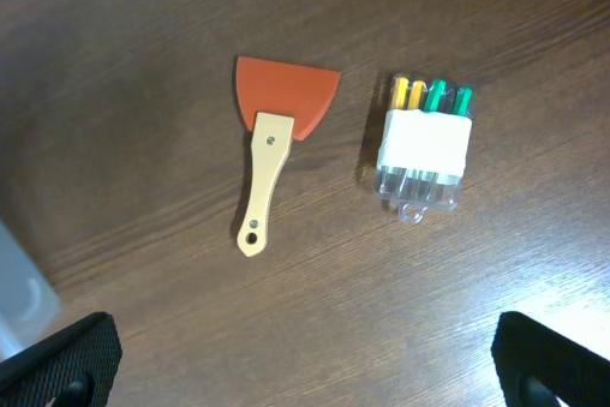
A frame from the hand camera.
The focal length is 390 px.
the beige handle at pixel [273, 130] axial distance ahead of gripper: 0.272 m
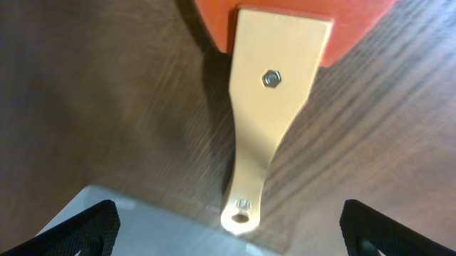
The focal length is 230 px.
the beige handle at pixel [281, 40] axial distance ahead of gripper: 0.017 m
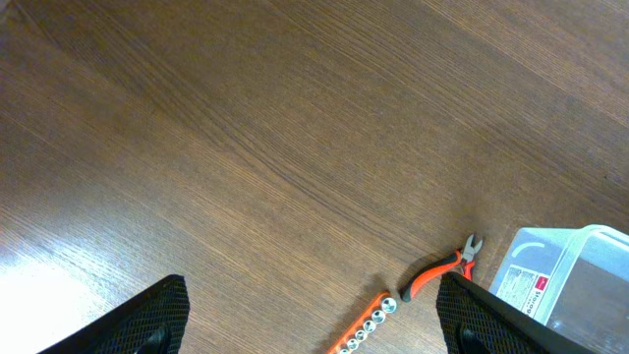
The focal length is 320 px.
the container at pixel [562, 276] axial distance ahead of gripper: 0.133 m
